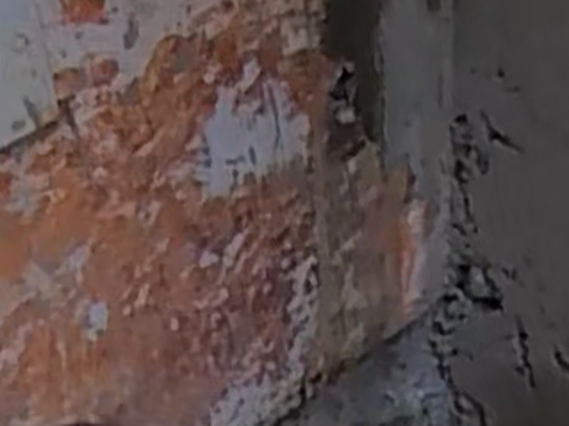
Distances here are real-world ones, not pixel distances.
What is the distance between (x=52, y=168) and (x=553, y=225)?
13.09 inches

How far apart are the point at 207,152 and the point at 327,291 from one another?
15.7 centimetres

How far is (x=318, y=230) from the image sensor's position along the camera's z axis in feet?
2.264

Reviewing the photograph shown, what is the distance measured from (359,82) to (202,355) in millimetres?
179

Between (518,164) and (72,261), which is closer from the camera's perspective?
(72,261)

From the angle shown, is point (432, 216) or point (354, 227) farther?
point (432, 216)

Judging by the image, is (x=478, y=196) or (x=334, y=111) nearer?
(x=334, y=111)

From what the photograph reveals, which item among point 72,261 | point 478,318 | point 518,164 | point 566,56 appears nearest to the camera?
point 72,261

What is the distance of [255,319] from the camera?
2.250 feet

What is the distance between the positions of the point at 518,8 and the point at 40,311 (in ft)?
1.018

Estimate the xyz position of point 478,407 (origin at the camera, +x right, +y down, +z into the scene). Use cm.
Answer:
(14.6, 14.6, 86.9)

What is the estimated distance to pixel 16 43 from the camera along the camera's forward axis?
0.486 m

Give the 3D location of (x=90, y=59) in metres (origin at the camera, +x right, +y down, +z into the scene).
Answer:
(-0.087, -0.069, 0.529)

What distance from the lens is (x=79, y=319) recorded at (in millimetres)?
590

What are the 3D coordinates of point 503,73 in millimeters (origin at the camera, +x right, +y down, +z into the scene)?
(131, -83, 690)

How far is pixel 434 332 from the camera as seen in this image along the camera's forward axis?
857 millimetres

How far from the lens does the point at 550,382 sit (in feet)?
2.622

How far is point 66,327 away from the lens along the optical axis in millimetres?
585

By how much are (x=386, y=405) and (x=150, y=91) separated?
0.374m

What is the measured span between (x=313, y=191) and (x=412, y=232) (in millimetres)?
108

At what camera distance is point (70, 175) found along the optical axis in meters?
0.546

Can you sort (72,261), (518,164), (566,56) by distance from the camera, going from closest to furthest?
1. (72,261)
2. (566,56)
3. (518,164)

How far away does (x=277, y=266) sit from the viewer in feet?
2.221
